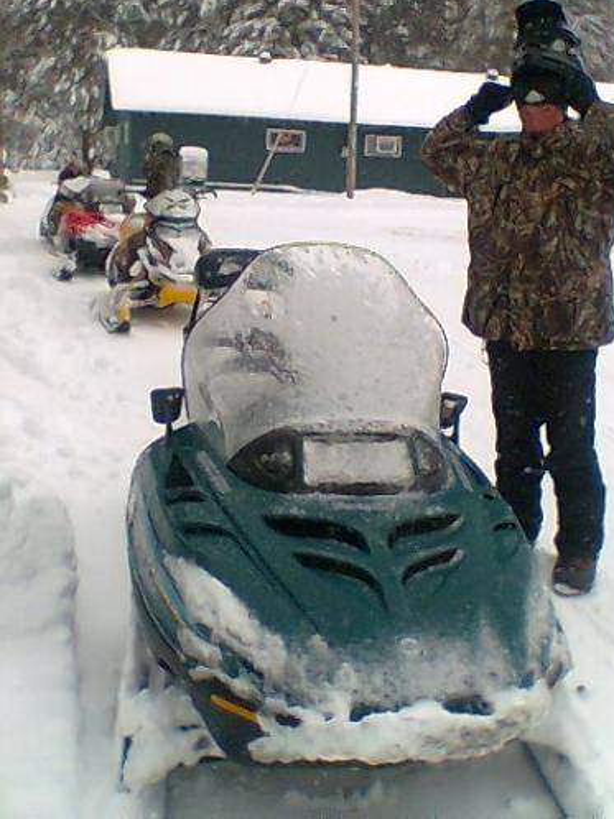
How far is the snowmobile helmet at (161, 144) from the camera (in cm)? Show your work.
Opposite edges: (147, 143), (174, 143)
Actual span ≈ 26.7 cm
Span in the image = 174 - 147 = 27 px
Focal length ≈ 1030 px
Depth = focal length × actual span / span in the image = 1030 × 26.7 / 27 = 1018.6 cm
